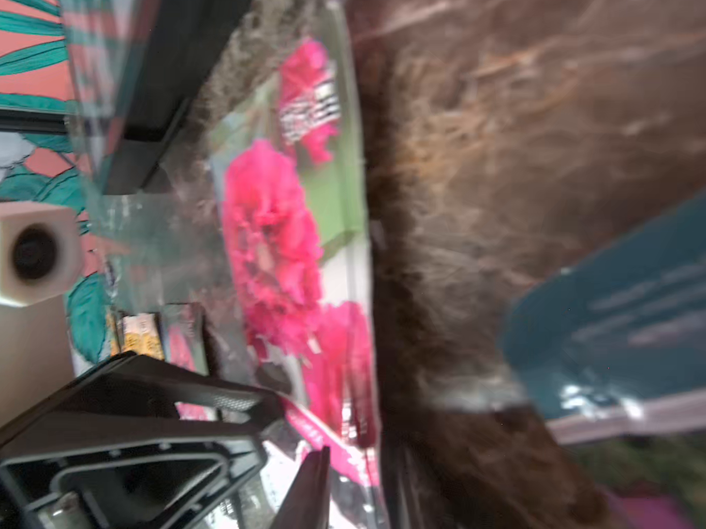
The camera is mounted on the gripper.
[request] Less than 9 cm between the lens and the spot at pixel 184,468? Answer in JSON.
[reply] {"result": false}
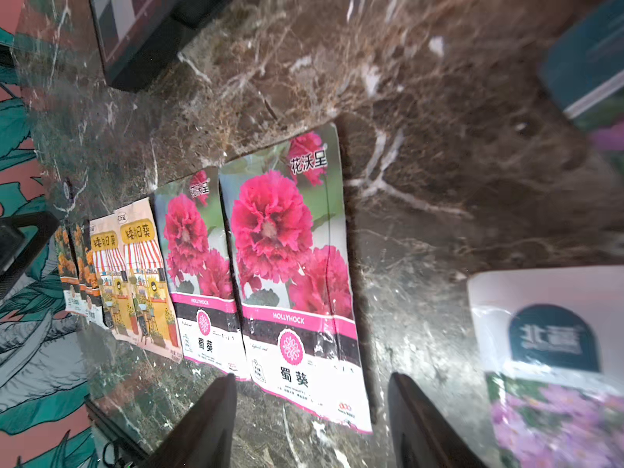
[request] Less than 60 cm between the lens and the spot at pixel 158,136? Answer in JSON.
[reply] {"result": true}
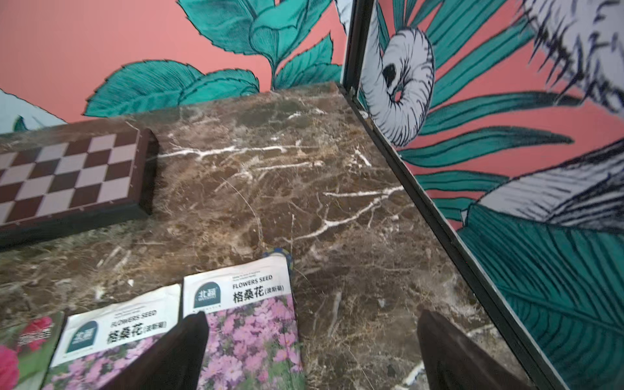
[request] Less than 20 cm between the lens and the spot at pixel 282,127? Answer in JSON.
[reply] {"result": false}
